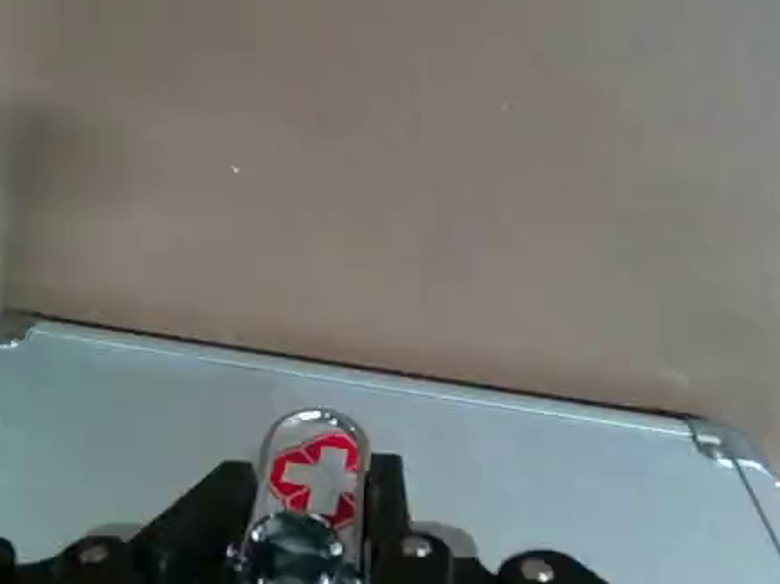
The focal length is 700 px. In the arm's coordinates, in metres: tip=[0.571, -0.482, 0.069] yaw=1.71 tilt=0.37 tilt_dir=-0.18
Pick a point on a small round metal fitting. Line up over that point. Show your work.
Small round metal fitting: at (296, 557)
Going straight down, the gripper lands at: (308, 490)
Gap right in the picture ~ 0.003 m
Gap up in the picture ~ 0.009 m (as if seen from straight overhead; perspective puts the point's pixel below the landing spot)
Picture right, in the arm's axes = (cos(yaw), sin(yaw)) = (cos(1.71), sin(1.71)) = (-0.139, 0.990)
Picture up, in the arm's axes = (-sin(yaw), cos(yaw)) = (-0.990, -0.139)
Move = gap right * picture right + gap up * picture up = 0.003 * (-0.139, 0.990) + 0.009 * (-0.990, -0.139) = (-0.009, 0.002) m
Target = tip + move = (0.571, -0.482) + (-0.009, 0.002) = (0.562, -0.480) m
Distance to move = sqrt((-0.009)**2 + 0.002**2) = 0.009 m
Already lined up (within 0.02 m)? 0.009 < 0.02, so yes
